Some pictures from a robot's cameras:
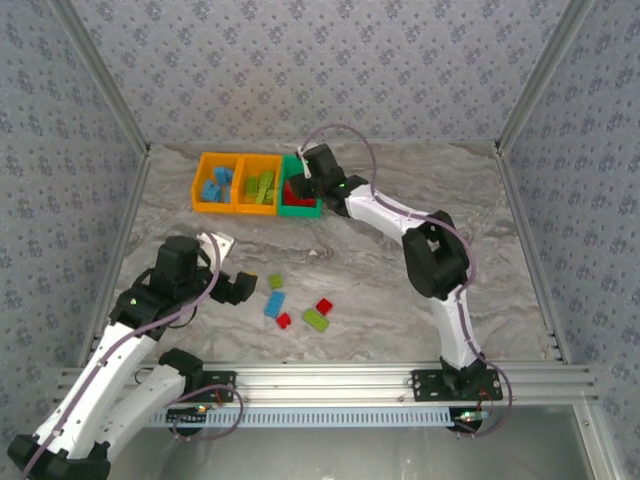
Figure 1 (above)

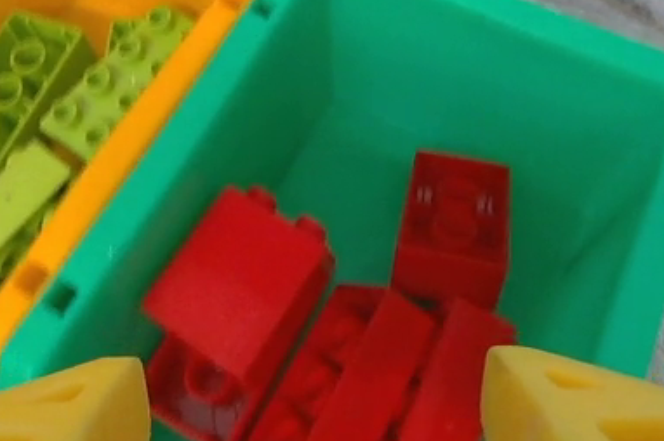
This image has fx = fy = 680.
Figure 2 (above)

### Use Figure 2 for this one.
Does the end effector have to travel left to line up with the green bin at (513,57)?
Nope.

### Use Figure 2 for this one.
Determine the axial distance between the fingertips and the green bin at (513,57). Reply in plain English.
Ignoring sideways offset, the green bin at (513,57) is ahead of the fingertips along the approach axis by 0.107 m.

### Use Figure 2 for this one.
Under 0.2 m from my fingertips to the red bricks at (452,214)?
Yep.

